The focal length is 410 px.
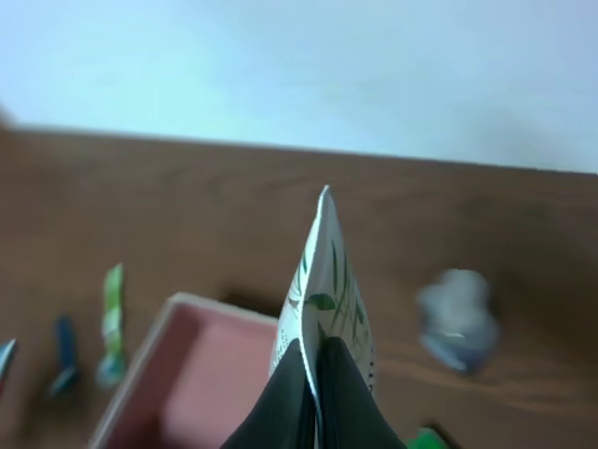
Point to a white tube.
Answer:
(324, 293)

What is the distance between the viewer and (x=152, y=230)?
70.0cm

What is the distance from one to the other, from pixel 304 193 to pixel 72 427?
1.504 ft

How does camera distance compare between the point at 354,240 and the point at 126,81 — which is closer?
the point at 354,240

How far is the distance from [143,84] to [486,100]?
56.2 cm

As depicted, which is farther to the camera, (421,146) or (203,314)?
(421,146)

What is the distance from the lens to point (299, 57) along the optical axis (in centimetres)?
56.1

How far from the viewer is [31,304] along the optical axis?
0.667m

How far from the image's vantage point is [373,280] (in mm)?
556

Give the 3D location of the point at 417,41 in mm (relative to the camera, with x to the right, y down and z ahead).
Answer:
(145, -223, 485)

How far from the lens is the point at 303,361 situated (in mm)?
78

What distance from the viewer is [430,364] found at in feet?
1.565

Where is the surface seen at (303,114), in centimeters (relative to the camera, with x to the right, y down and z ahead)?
(0.8, -17.8, 65.4)

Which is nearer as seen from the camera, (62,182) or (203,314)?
(203,314)

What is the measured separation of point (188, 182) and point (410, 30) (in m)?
0.458

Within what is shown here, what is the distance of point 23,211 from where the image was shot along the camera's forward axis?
2.647ft

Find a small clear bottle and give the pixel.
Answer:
[456, 321]

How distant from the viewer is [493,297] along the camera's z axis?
1.654 feet

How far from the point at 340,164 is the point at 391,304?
268mm
